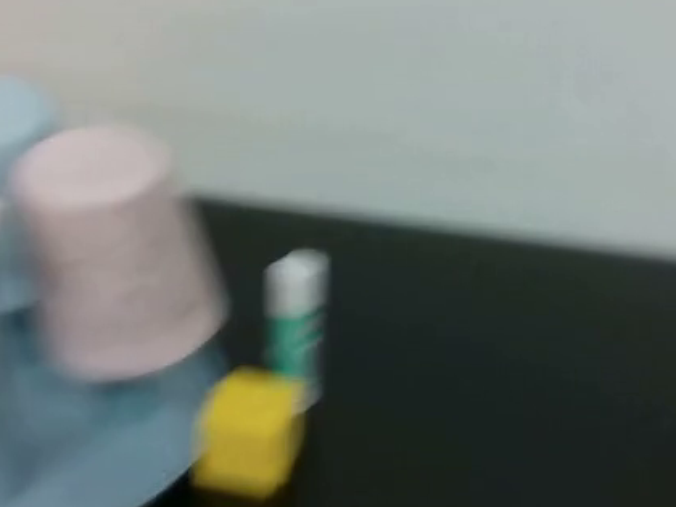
more distant of point x=210, y=87 / point x=628, y=406 ... point x=210, y=87
point x=531, y=292 camera distance (cm) ... 53.6
farther target (point x=197, y=391, point x=110, y=300) ... point x=197, y=391
point x=411, y=168 ↔ point x=531, y=292 distance (cm) ... 10.7
distant one of point x=66, y=322, point x=411, y=168 ... point x=411, y=168
true distance point x=197, y=391 to point x=66, y=322 (cm) ... 10.6
